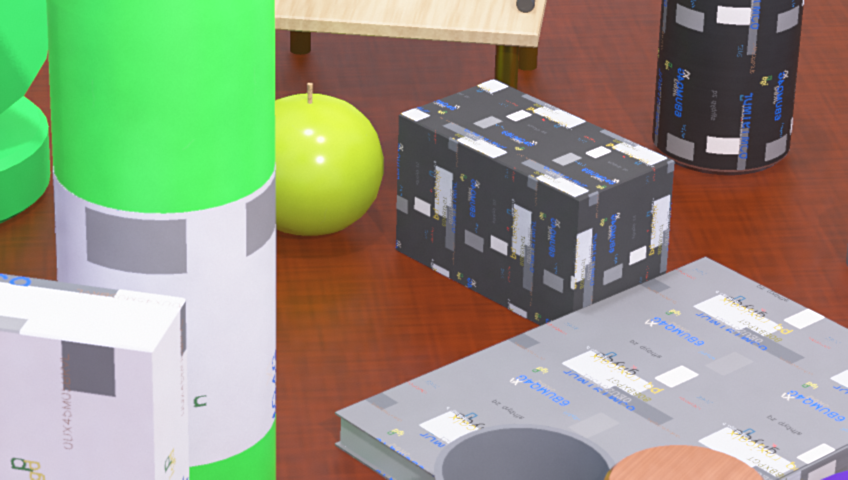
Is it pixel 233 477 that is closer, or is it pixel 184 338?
pixel 184 338

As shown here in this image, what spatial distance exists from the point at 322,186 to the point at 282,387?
0.132 meters

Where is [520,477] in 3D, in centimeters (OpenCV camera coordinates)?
(3.8, 9.3, 107.0)

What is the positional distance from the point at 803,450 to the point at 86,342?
14.41 inches

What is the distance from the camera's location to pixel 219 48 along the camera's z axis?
40.47 inches

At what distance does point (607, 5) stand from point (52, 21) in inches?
25.99

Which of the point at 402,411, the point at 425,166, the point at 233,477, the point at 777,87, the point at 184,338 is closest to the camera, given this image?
the point at 184,338

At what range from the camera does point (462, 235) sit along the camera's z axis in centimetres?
131.9

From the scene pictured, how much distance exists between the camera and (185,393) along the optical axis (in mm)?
985

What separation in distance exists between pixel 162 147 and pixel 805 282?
0.421 meters

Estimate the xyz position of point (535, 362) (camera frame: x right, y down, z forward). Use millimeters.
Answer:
(50, 55, 1233)

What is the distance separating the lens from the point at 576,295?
1273 millimetres

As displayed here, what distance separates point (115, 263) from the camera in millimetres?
1065

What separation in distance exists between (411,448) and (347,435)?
0.039m

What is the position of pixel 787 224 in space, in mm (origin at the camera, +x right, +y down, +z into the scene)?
(185, -8, 1398)

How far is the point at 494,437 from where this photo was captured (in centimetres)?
106.2

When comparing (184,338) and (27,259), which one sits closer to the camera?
(184,338)

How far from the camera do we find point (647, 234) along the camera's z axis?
1.295m

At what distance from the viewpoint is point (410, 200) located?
4.398ft

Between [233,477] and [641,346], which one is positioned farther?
[641,346]

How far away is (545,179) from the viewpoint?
126.7 centimetres

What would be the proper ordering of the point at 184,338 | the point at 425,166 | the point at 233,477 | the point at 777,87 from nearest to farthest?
the point at 184,338 < the point at 233,477 < the point at 425,166 < the point at 777,87

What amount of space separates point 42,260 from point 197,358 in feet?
0.917
